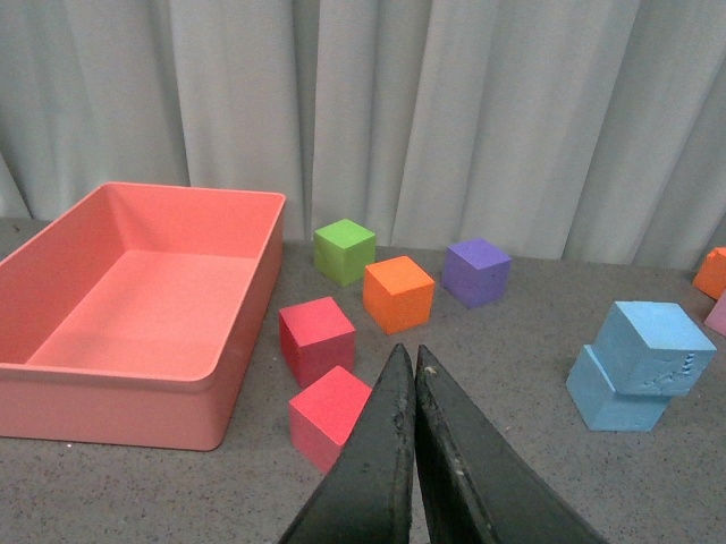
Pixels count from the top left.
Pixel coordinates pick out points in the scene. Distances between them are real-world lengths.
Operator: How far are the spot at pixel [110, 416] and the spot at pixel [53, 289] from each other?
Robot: I'd say 218 mm.
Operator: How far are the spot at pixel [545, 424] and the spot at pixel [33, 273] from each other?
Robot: I'd say 536 mm.
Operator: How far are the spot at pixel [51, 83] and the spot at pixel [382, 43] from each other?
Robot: I'd say 453 mm.
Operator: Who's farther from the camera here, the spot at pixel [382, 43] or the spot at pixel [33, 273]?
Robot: The spot at pixel [382, 43], by depth.
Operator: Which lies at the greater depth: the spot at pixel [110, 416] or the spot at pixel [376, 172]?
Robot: The spot at pixel [376, 172] is deeper.
